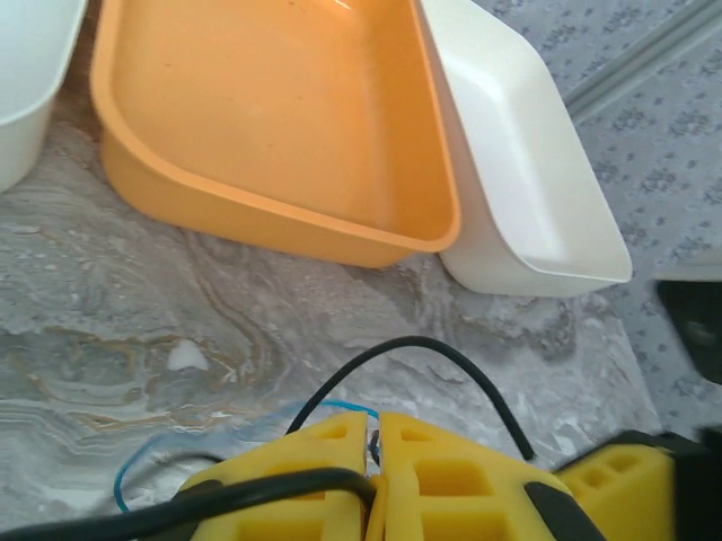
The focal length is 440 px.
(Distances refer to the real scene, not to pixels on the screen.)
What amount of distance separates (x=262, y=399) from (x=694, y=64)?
749 mm

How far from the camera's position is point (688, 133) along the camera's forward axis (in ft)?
2.059

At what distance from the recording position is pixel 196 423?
237mm

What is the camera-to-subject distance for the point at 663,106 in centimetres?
65.7

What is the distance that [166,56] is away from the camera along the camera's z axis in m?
0.311

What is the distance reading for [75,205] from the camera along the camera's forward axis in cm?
24.3

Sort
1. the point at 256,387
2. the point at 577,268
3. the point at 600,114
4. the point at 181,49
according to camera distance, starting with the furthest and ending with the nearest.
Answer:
the point at 600,114, the point at 577,268, the point at 181,49, the point at 256,387

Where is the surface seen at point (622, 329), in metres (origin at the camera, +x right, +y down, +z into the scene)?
(0.348, 0.080, 0.599)

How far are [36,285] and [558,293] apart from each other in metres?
0.447

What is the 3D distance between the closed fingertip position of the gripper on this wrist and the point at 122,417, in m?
0.178

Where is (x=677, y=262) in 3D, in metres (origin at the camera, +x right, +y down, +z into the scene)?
(0.441, -0.013, 0.622)

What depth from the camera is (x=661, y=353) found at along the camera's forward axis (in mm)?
624

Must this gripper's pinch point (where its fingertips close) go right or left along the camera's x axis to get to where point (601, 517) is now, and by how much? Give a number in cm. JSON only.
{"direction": "right", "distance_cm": 7.5}

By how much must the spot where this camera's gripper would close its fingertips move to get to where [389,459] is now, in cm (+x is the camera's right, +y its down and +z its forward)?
(0.2, -0.5, -2.3)

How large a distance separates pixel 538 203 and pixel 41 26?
0.535 metres

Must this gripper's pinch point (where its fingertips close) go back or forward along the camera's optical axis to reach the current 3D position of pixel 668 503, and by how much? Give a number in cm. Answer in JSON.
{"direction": "forward", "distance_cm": 5.2}

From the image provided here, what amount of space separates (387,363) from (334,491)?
0.896ft

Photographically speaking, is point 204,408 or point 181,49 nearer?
point 204,408

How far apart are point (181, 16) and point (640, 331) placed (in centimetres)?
69.3

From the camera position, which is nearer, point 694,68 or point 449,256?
point 449,256

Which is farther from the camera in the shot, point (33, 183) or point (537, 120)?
point (537, 120)

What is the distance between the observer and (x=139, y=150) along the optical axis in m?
0.200

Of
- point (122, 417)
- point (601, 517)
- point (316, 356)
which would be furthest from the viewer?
point (316, 356)

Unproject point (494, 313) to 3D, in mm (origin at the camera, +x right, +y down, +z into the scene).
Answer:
(126, 42, 437)

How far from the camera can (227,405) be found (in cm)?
25.0

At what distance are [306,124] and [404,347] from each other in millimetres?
203

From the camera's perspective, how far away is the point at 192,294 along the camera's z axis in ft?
0.865
